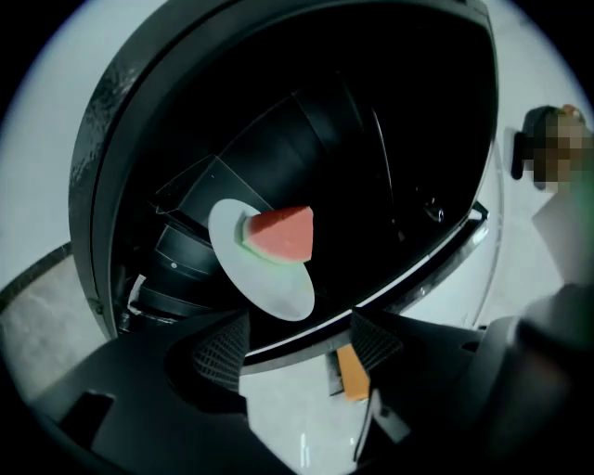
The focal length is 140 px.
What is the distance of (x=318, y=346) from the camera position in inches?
10.40

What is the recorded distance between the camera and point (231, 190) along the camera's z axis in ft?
0.912

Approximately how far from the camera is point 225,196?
0.913ft

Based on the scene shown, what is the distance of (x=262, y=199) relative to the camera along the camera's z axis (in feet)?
1.057

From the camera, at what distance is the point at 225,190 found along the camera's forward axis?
0.895ft

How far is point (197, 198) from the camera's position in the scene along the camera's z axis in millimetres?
253
